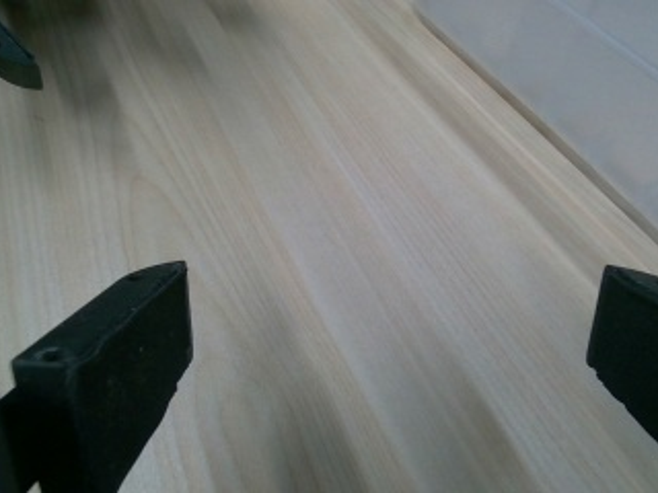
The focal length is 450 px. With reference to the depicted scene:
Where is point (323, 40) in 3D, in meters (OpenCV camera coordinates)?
(-0.002, -0.102, 0.219)

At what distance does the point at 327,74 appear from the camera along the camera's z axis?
0.205 m

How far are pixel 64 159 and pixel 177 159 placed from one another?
0.047 metres

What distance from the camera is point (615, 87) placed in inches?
5.45

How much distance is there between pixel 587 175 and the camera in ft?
0.549

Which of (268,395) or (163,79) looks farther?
(163,79)

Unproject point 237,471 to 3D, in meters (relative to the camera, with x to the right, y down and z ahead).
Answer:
(-0.024, 0.060, 0.120)

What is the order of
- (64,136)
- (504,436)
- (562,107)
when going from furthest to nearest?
(64,136) > (562,107) > (504,436)

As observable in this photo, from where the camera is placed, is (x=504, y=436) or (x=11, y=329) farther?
(x=11, y=329)

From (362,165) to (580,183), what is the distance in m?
0.084

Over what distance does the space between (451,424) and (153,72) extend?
19.6 centimetres

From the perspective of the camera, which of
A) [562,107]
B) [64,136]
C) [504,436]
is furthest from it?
[64,136]

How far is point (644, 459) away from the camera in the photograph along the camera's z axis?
116 millimetres

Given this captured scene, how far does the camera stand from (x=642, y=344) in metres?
0.074

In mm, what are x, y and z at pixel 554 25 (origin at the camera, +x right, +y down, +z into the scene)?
(76, -75, 147)

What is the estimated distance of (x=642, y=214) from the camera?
0.153 meters

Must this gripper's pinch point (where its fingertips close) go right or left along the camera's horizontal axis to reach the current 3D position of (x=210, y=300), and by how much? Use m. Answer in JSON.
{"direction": "left", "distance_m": 0.051}

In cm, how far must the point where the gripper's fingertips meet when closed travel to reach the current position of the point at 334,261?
4.2

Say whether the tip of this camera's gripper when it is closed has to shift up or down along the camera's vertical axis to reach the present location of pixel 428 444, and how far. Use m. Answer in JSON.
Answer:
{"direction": "down", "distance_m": 0.048}

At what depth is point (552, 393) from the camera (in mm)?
126

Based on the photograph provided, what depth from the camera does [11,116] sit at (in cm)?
20.0

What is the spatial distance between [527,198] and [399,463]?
0.340 feet

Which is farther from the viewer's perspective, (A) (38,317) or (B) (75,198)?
(B) (75,198)

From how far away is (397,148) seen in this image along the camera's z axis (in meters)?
0.179

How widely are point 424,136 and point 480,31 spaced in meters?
0.051

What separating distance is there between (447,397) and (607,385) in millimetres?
51

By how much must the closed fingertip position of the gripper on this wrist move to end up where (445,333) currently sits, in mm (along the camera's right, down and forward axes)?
(23, 21, 25)
